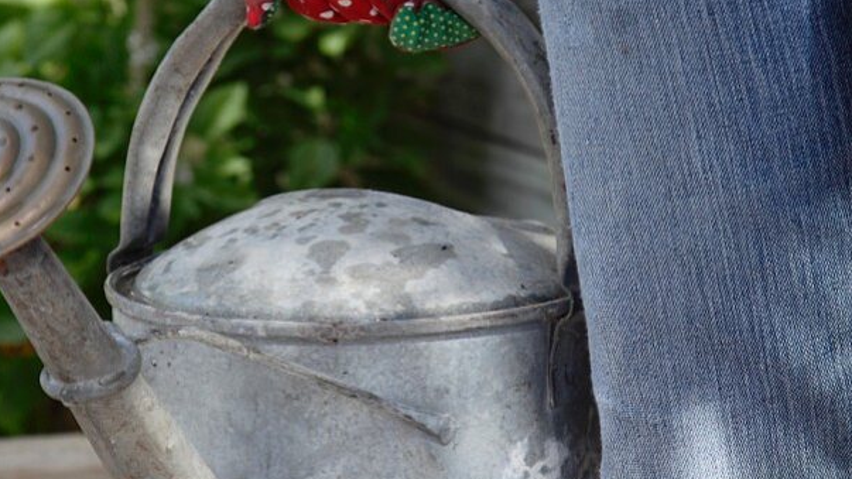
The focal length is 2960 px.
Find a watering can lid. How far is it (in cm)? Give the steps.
Location: (353, 263)
Endpoints: (142, 269), (553, 256)
Size in pixels = √((553 - 142)² + (269 - 256)²) = 411 px
Real size ≈ 20.4 cm
Distance from the camera = focal length × real size / size in pixels = 2960 × 20.4 / 411 = 146.9 cm
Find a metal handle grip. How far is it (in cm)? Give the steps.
Location: (226, 28)
Endpoints: (133, 130), (543, 51)
Size in pixels = √((543 - 133)² + (130 - 51)²) = 418 px
Real size ≈ 21.5 cm
Distance from the camera = focal length × real size / size in pixels = 2960 × 21.5 / 418 = 152.2 cm
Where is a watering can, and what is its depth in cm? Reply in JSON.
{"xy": [304, 433], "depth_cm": 144.0}
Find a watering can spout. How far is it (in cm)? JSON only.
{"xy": [95, 369], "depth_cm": 133.4}
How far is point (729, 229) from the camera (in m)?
1.275
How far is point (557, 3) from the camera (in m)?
1.314
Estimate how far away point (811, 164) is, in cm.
127.0
